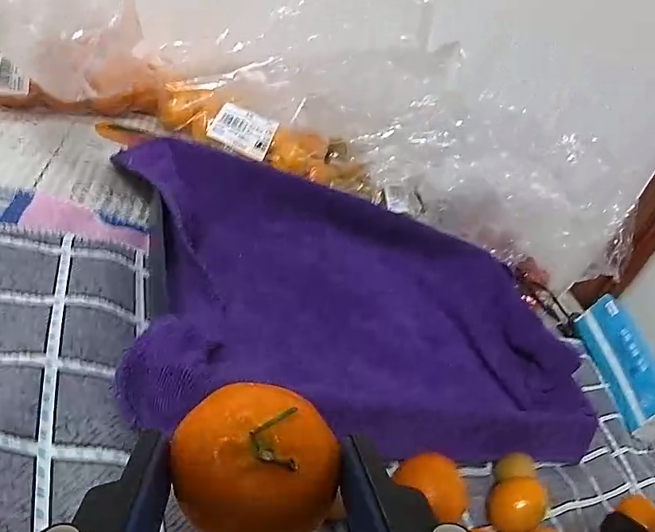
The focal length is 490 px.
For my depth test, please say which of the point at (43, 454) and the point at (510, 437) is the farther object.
The point at (510, 437).

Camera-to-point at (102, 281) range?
Roughly 22.3 cm.

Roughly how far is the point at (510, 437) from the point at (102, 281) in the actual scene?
Roughly 24.8 cm.

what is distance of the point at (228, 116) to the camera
Roughly 41.5 cm.

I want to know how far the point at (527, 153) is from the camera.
Roughly 43.3 cm.

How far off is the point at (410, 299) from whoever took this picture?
Roughly 37.8 cm.

